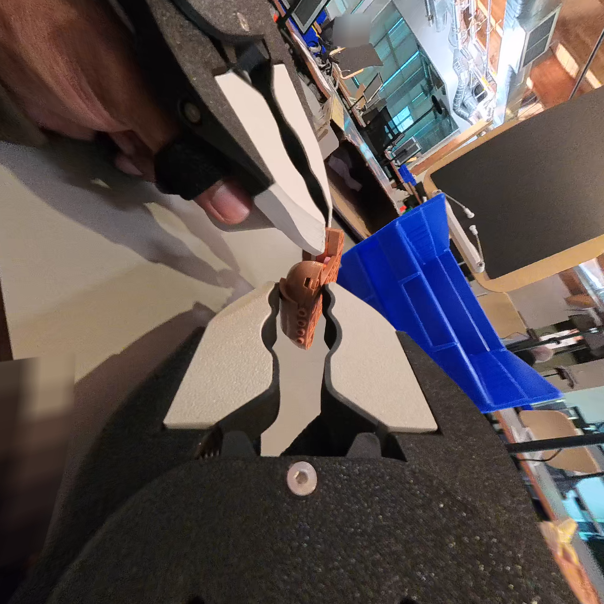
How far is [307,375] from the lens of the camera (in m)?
0.22

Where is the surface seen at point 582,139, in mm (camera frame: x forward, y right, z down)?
(528, 584, -338)

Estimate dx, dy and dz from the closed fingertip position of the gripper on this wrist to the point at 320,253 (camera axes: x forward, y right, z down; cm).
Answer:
(0.8, 1.1, -2.1)

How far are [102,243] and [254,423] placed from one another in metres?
0.13

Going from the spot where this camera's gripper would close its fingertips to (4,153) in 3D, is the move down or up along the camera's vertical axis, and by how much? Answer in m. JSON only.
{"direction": "up", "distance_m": 0.062}

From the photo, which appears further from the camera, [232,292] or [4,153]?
[232,292]

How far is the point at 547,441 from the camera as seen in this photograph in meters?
0.59

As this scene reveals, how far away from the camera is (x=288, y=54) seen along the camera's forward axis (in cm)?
14.1

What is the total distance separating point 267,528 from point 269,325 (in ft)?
0.22

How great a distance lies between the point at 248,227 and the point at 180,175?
42 mm

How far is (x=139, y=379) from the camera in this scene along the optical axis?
0.12 meters

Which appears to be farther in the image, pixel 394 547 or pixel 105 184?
pixel 105 184

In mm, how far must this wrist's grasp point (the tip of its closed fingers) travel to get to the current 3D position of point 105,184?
134

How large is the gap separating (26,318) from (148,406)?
8.3cm

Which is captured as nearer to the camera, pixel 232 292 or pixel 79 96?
pixel 79 96

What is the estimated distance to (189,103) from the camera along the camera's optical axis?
0.09m

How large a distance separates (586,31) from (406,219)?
542.1 centimetres

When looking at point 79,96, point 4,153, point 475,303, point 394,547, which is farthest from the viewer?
point 475,303

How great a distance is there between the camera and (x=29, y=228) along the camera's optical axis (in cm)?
11.6

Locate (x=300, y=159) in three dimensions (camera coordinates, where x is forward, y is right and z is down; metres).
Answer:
(0.142, -0.001, -0.080)

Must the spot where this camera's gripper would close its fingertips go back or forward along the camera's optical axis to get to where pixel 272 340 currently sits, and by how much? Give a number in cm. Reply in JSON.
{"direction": "back", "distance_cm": 3.8}

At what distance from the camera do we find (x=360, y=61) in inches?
95.81

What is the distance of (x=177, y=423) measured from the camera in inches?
2.46

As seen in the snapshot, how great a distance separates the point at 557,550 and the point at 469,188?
0.61 m

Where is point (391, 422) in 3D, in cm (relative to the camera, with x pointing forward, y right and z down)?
(6.4, 2.3, 3.1)

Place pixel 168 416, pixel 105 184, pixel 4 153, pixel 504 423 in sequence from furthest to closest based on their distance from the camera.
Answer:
pixel 504 423, pixel 105 184, pixel 4 153, pixel 168 416

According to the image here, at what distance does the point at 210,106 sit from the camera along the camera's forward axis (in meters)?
0.09
